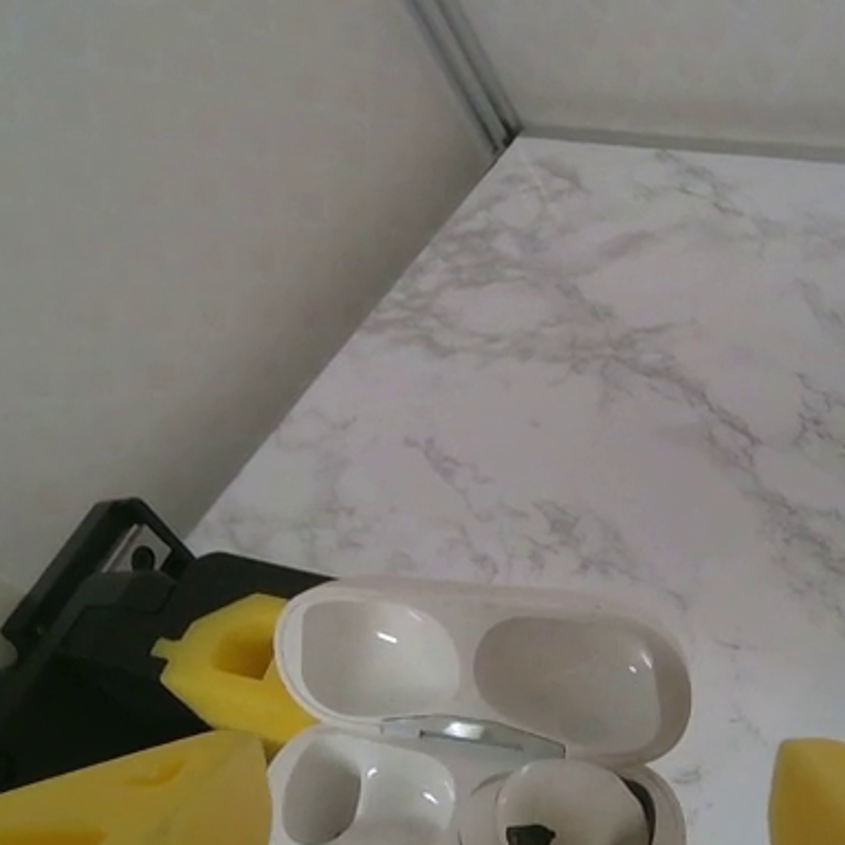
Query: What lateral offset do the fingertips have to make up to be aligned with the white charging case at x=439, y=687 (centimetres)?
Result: 1.1 cm to the left
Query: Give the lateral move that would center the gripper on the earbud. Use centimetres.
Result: 0.6 cm to the right
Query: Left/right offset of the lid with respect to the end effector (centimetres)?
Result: 0.4 cm to the right
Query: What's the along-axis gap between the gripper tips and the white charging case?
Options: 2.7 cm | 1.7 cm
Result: 2.7 cm
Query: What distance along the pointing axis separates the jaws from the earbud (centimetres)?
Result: 1.0 cm
